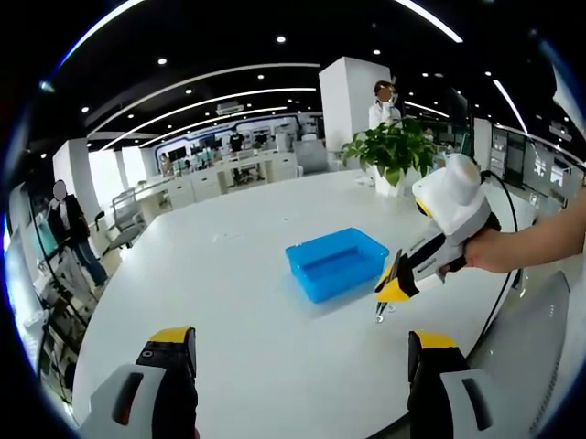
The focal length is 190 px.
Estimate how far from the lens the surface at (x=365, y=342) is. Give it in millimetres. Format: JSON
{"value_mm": 240}
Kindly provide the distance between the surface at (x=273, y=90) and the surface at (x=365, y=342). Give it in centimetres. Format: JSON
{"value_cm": 537.3}
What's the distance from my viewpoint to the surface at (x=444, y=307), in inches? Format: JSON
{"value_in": 10.1}
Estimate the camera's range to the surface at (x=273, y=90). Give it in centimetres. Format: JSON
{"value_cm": 382.7}
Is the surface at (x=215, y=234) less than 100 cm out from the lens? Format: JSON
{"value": true}
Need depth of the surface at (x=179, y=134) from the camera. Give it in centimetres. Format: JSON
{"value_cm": 427.2}
